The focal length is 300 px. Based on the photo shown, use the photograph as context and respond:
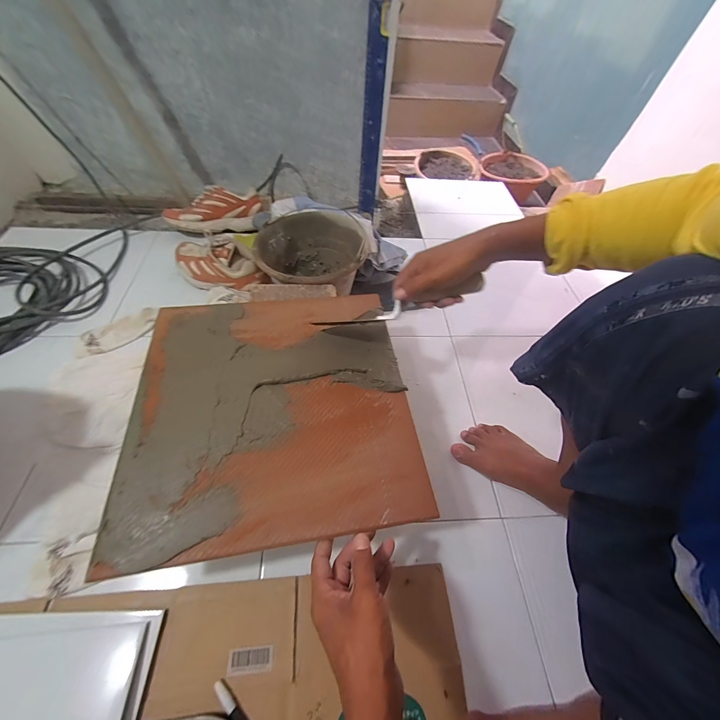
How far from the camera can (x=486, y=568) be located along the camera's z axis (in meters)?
0.48

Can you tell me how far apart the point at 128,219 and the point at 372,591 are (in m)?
1.23

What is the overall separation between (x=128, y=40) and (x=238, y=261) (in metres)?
0.64

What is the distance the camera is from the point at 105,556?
0.34 m

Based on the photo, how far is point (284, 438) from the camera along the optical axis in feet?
1.39

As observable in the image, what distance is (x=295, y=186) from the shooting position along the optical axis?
41.69 inches

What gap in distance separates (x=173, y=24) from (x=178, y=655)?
4.208 feet

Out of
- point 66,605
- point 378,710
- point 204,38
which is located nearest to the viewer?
point 378,710

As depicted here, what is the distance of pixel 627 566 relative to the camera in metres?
0.27

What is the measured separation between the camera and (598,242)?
1.127 feet

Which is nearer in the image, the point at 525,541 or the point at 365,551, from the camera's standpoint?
the point at 365,551

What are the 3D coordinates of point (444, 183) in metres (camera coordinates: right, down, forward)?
(0.330, -0.691, 1.191)

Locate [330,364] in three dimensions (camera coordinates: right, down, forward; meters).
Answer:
(-0.049, 0.008, 0.494)

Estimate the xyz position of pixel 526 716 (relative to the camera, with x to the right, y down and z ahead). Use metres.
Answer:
(0.210, 0.450, 0.384)

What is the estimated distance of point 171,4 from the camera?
2.378 feet

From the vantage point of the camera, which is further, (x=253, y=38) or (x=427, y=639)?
(x=253, y=38)

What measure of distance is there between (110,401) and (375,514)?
22.14 inches

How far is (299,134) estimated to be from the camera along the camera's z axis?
3.135 feet

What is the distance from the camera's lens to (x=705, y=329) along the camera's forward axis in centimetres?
19.2

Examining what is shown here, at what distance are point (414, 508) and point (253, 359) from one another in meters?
0.33

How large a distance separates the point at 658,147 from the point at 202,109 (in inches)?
58.17

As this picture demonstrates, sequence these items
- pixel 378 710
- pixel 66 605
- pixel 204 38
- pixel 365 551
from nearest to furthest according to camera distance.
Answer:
pixel 378 710 < pixel 365 551 < pixel 66 605 < pixel 204 38
